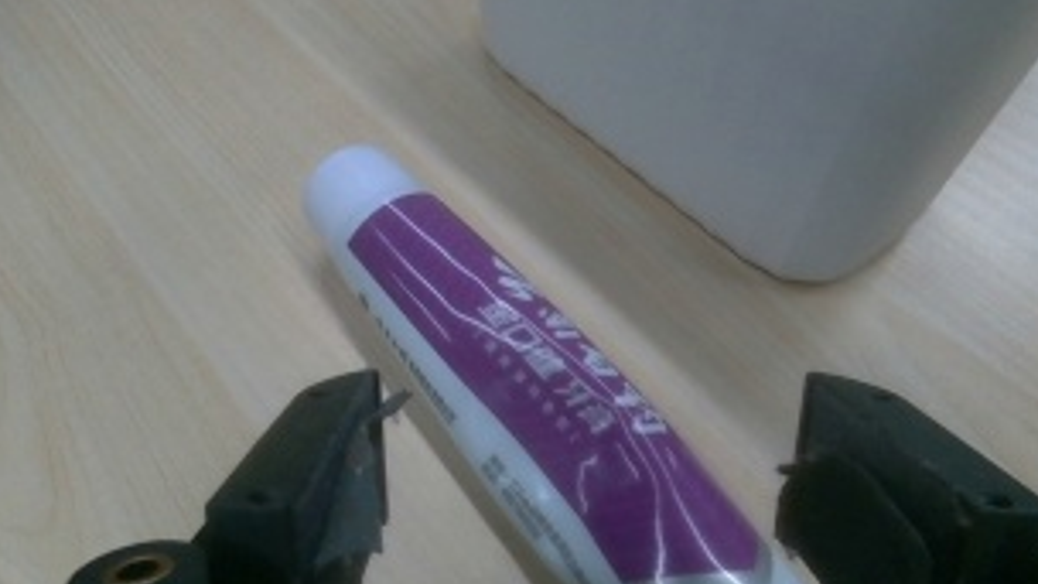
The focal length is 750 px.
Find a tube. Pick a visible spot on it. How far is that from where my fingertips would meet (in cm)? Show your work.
Where the fingertips would meet: pixel (579, 415), depth ~ 11.2 cm
Tube: pixel (551, 425), depth ~ 14.9 cm
Ahead = object depth - fingertip depth = 14.9 - 11.2 = 3.7 cm
Right of the fingertips ~ -0.3 cm
Down from the fingertips ~ 0.4 cm
Distance = sqrt(ahead**2 + right**2 + down**2) = sqrt(3.7**2 + (-0.3)**2 + 0.4**2) = 3.7 cm
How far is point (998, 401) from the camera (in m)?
0.184
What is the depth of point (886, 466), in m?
0.081
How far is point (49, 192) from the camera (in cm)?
20.6
